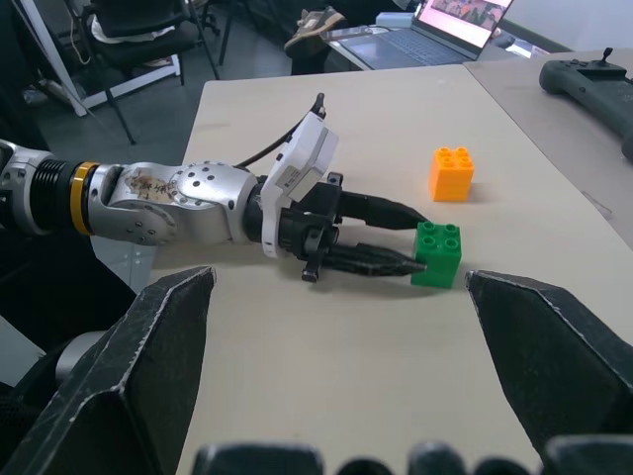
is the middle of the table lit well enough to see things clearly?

yes, the table is evenly lit and the things on it are easy to make out.

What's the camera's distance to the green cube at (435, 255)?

Approximately 274 mm

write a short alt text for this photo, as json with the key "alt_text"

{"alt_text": "a silver robot arm with a black gripper holding a green toy block on a pale table, with an orange block nearby"}

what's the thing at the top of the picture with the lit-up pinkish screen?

an open laptop

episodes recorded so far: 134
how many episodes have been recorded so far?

134 episodes have been recorded so far.

